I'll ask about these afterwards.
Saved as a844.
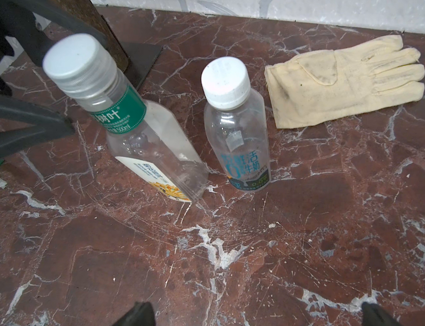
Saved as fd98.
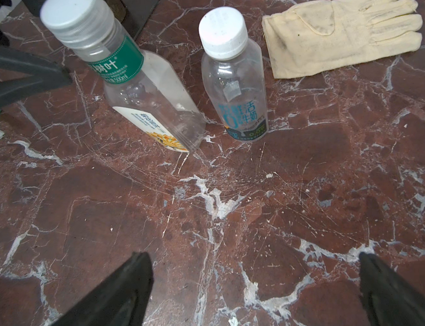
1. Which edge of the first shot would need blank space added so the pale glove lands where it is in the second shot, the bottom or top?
Bottom
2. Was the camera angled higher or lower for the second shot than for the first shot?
Lower
